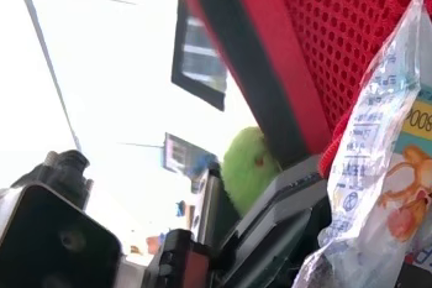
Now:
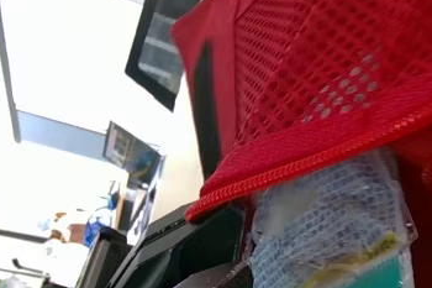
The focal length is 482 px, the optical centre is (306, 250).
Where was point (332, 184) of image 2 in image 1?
moved
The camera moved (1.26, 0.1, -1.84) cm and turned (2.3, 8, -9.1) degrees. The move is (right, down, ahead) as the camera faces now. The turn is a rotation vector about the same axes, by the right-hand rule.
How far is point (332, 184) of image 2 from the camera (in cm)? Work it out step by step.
Match in image 1: it moved, so can't triangulate
Depth ≈ 10.5 cm
